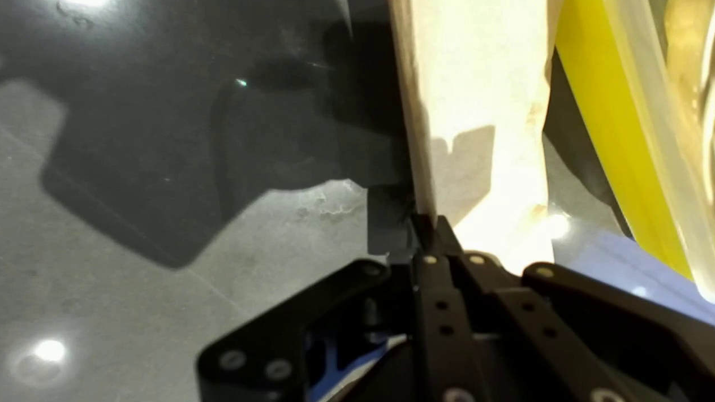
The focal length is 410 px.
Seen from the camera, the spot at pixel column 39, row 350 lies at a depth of 220 millimeters.
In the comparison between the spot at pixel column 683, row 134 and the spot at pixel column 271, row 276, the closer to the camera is the spot at pixel column 683, row 134.
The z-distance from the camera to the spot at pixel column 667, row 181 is 189 millimeters.
